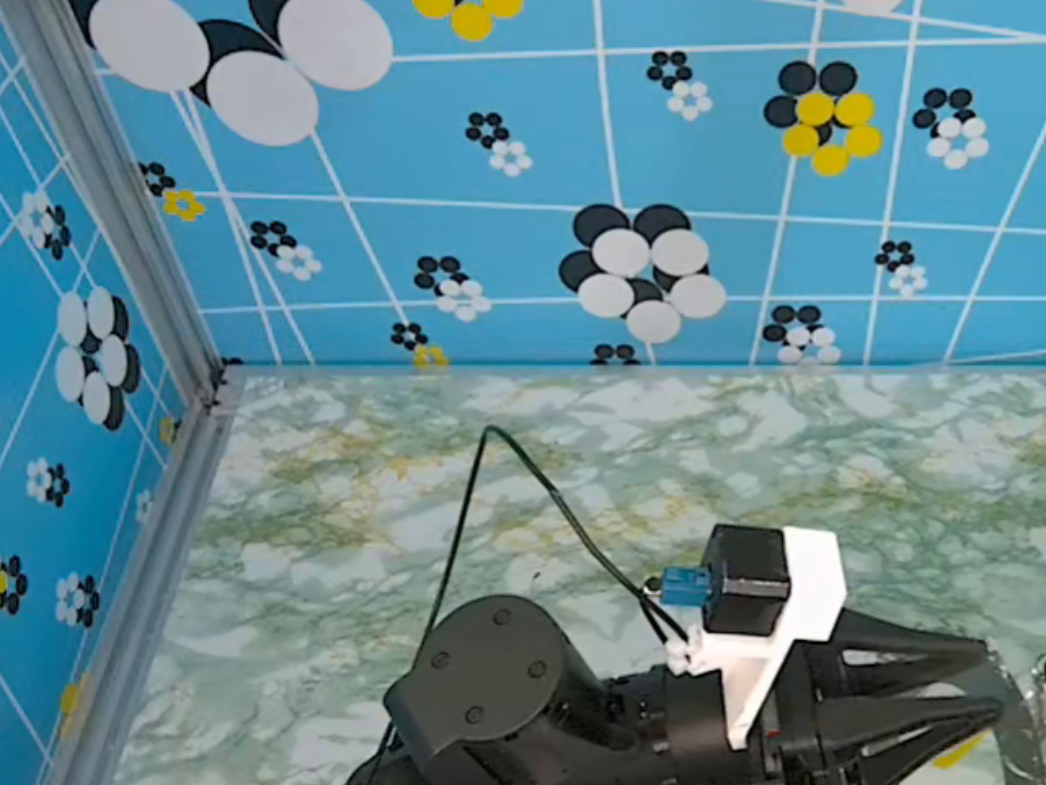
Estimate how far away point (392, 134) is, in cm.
105.8
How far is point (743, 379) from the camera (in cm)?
122.2
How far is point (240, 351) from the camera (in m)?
1.261
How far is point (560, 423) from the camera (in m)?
1.188
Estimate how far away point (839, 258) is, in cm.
115.6
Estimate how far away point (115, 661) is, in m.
1.066
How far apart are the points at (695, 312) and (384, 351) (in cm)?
32.9
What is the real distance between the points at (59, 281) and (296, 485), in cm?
26.5
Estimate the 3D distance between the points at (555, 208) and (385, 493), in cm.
31.2
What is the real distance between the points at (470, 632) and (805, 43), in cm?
71.4
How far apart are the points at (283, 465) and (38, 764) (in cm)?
33.2
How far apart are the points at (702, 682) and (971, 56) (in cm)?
72.1
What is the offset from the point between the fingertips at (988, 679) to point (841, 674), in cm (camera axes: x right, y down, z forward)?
-5.6, 0.3, 3.2
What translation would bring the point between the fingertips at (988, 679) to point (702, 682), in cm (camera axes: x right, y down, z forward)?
-11.7, -0.3, -2.4
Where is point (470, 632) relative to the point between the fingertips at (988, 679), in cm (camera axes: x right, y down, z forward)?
-20.2, -2.6, -4.9
